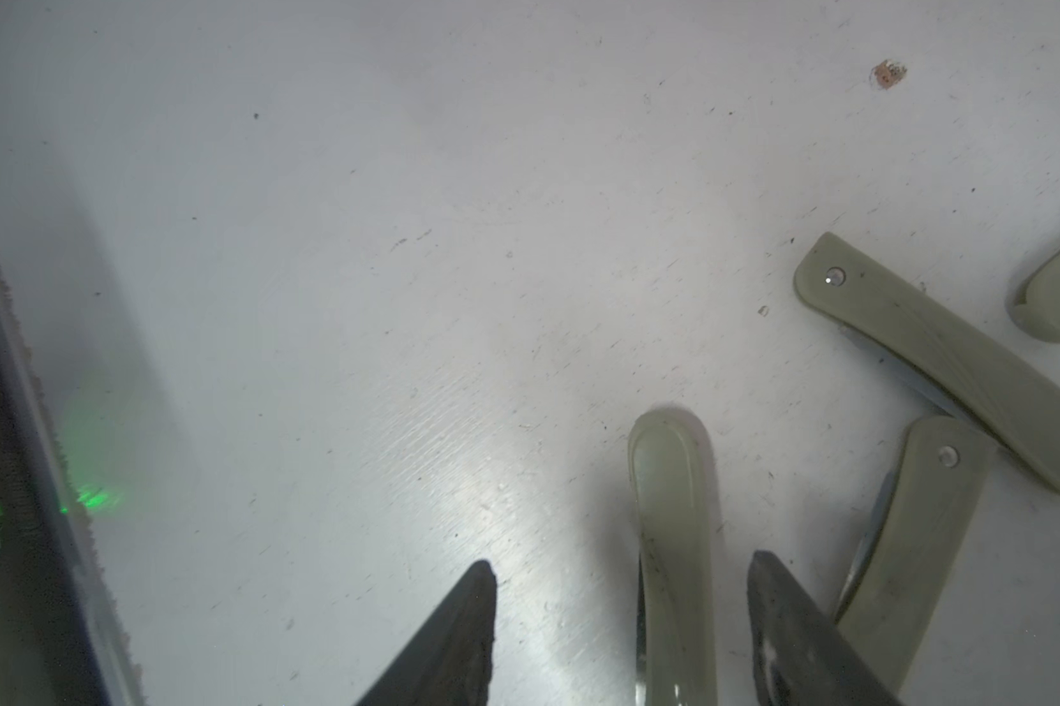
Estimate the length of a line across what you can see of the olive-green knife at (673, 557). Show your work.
Physical size: about 2.1 cm
Edge pixels: (638, 558), (711, 556)
Apparent size = sqrt((711 - 638)^2 + (558 - 556)^2) = 73 px
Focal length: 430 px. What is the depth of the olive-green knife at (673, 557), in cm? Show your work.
Depth = focal length * physical size / apparent size = 430 * 2.1 / 73 = 12.4 cm
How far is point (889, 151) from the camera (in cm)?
14.9
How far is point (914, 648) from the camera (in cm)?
11.7
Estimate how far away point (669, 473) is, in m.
0.13
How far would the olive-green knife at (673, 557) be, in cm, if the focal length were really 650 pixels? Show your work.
Depth = focal length * physical size / apparent size = 650 * 2.1 / 73 = 18.7 cm
